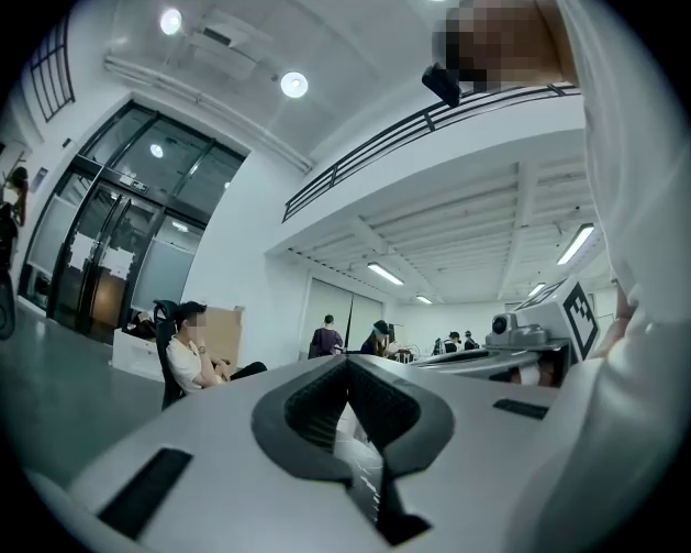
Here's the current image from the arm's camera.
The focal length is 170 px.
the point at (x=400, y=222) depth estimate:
2.18 m
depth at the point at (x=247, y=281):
2.90 m
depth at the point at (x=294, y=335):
3.51 m
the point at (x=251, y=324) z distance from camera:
2.85 m
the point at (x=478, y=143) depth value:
0.82 m
